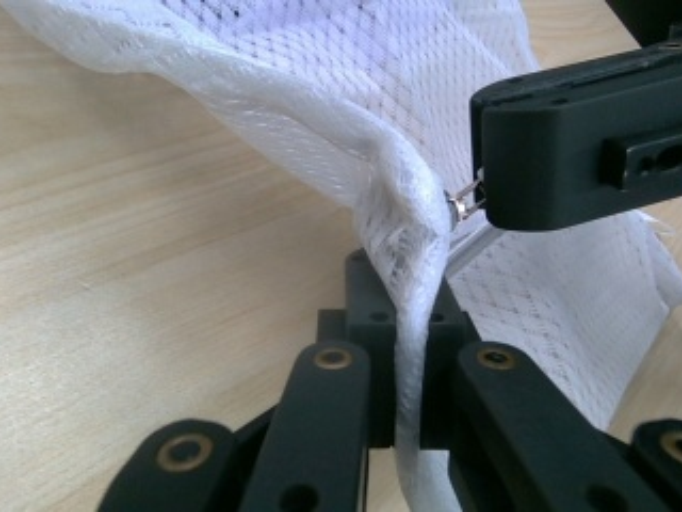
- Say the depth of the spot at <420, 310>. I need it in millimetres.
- roughly 82mm
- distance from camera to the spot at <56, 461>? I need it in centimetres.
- roughly 10.8cm
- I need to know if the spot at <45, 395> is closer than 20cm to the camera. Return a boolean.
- true
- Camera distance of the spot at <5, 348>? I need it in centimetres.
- roughly 11.2cm
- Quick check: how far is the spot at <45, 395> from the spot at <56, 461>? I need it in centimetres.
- roughly 1.6cm
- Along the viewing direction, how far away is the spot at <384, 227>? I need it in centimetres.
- roughly 9.7cm
